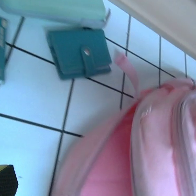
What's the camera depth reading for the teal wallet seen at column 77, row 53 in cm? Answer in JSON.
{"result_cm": 33.6}

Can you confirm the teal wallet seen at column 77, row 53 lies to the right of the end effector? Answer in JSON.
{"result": false}

